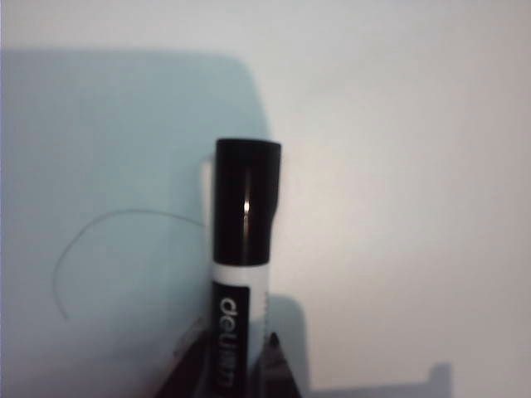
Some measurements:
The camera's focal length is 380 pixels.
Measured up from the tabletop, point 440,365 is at 0.0 cm.
